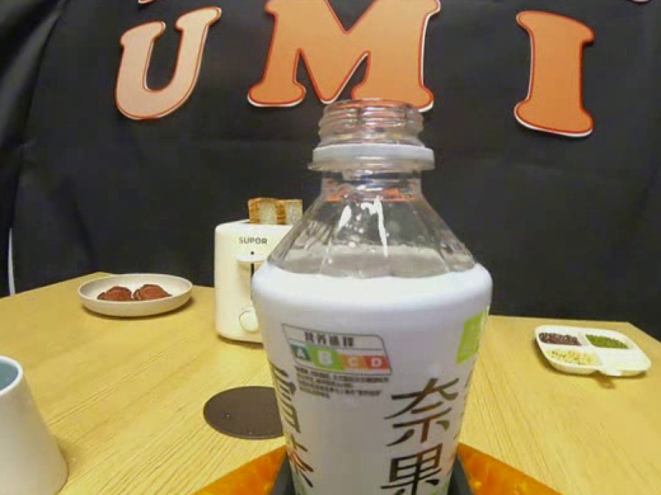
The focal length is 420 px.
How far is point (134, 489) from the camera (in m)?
0.206
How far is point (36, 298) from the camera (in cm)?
56.6
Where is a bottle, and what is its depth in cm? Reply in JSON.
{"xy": [369, 399], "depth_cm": 8.6}
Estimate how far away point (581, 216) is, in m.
0.647
